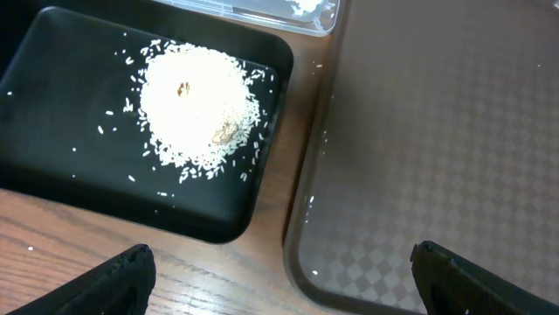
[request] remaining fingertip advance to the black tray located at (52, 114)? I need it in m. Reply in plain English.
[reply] 0.179 meters in the pointing direction.
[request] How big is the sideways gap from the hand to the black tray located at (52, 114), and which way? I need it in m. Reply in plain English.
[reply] I'd say 0.211 meters to the left.
